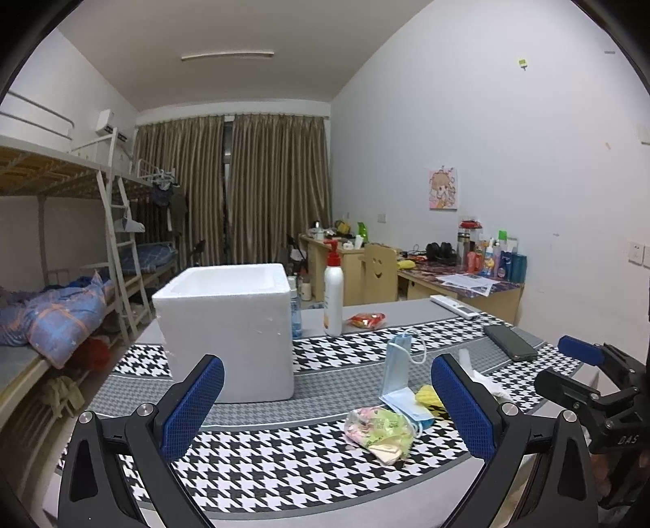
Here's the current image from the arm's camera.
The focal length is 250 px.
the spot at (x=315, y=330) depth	55 cm.
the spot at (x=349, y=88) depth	284 cm.
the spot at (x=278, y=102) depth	331 cm.
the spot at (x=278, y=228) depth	383 cm.
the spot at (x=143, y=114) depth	262 cm.
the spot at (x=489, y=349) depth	44 cm.
